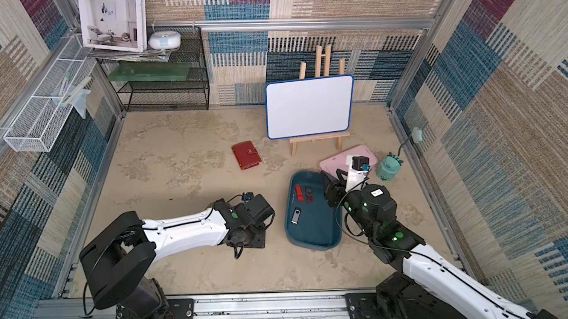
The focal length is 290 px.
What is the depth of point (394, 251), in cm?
57.5
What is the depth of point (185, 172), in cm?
102.7
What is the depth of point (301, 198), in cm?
95.8
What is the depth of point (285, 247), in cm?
85.8
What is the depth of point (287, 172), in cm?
102.5
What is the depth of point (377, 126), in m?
1.166
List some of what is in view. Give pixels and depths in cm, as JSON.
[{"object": "red leather wallet", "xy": [248, 158], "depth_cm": 105.8}]
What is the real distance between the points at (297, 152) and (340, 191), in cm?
38.0
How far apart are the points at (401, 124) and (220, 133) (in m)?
0.769
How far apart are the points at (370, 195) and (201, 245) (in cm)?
36.6
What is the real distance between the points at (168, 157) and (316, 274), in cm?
63.9
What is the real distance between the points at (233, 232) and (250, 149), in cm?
49.6
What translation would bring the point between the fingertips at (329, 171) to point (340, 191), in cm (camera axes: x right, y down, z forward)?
-0.2, 3.7, -10.1
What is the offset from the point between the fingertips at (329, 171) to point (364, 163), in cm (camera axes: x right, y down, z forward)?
4.5, -3.6, -13.1
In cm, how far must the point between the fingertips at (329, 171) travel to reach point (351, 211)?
14.9
